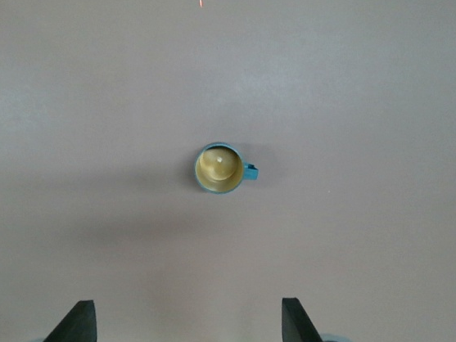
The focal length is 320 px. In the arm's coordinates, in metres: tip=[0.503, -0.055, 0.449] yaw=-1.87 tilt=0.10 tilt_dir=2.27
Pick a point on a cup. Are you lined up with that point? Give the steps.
Cup: at (221, 169)
Spot straight below the gripper: (214, 173)
Gap right in the image ≈ 0.012 m
Gap up in the image ≈ 0.007 m
Image right, in the arm's axes = (cos(yaw), sin(yaw)) = (cos(-1.87), sin(-1.87)) = (-0.295, -0.956)
Image up, in the arm's axes = (-sin(yaw), cos(yaw)) = (0.956, -0.295)
Move = gap right × image right + gap up × image up = 0.012 × (-0.295, -0.956) + 0.007 × (0.956, -0.295) = (0.003, -0.014) m
New position = tip + move = (0.503, -0.055) + (0.003, -0.014) = (0.506, -0.069) m
Length of the move = √(0.003² + (-0.014)²) = 0.014 m
Lined up (within 0.02 m)? 0.014 < 0.02, so yes
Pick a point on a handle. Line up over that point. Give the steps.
Handle: at (250, 171)
Spot straight below the gripper: (214, 173)
Gap right in the image ≈ 0.066 m
Gap up in the image ≈ 0.006 m
Image right, in the arm's axes = (cos(yaw), sin(yaw)) = (cos(-1.87), sin(-1.87)) = (-0.295, -0.956)
Image up, in the arm's axes = (-sin(yaw), cos(yaw)) = (0.956, -0.295)
Move = gap right × image right + gap up × image up = 0.066 × (-0.295, -0.956) + 0.006 × (0.956, -0.295) = (-0.014, -0.065) m
New position = tip + move = (0.503, -0.055) + (-0.014, -0.065) = (0.489, -0.120) m
Length of the move = √((-0.014)² + (-0.065)²) = 0.066 m
Lined up before moving (within 0.02 m)? 0.066 ≥ 0.02, so no
